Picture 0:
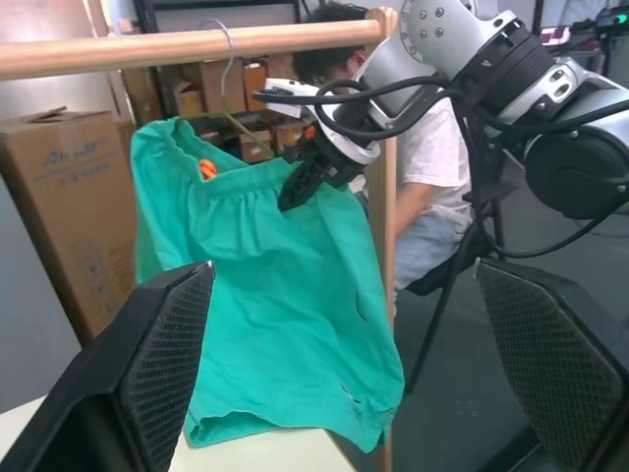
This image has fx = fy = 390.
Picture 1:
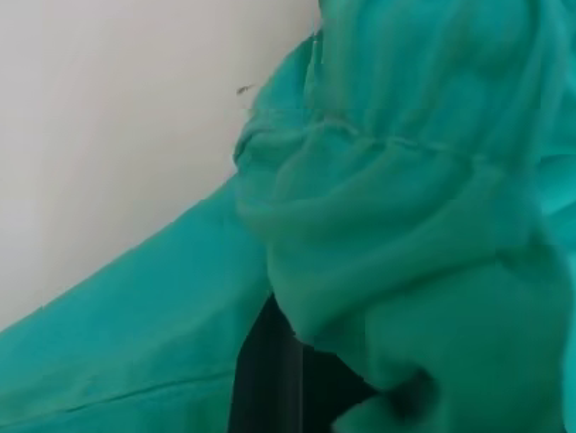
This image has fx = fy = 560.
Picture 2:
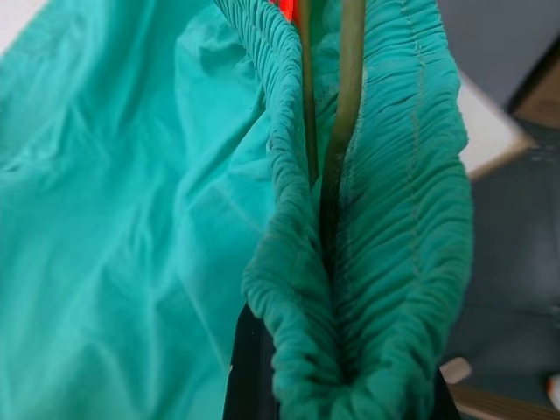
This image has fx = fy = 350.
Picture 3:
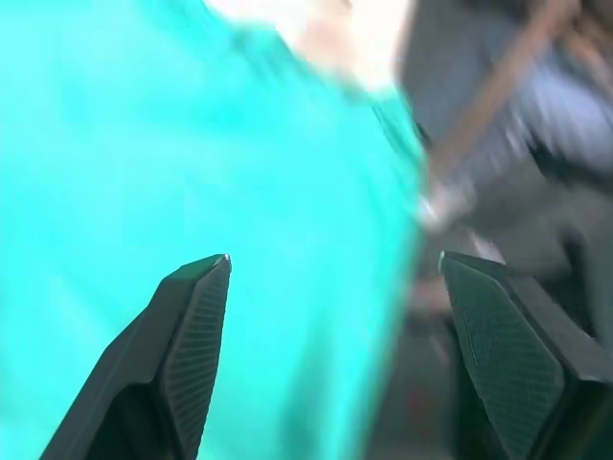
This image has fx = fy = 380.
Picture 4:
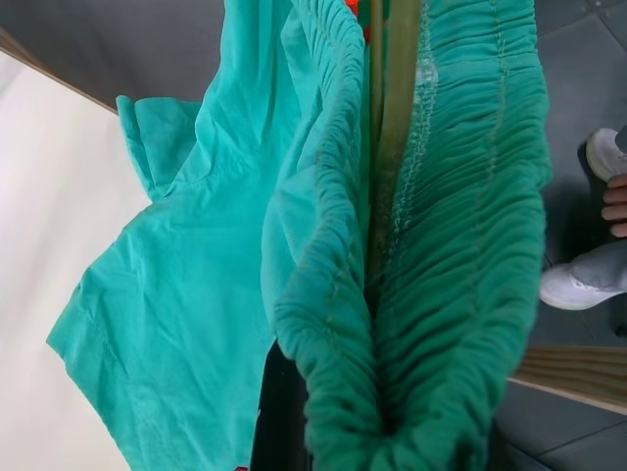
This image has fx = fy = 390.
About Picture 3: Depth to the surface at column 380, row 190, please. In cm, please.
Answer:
23.4
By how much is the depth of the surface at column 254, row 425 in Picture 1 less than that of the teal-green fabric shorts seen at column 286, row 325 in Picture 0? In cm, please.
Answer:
34.2
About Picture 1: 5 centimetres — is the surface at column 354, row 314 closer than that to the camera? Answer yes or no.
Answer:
no
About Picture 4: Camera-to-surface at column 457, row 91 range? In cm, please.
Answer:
9.2
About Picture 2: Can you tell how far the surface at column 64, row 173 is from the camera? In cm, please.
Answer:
20.6
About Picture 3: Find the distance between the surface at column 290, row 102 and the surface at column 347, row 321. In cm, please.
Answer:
15.5
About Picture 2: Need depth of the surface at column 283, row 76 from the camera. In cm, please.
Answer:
10.2
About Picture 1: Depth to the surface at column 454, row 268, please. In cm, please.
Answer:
6.7
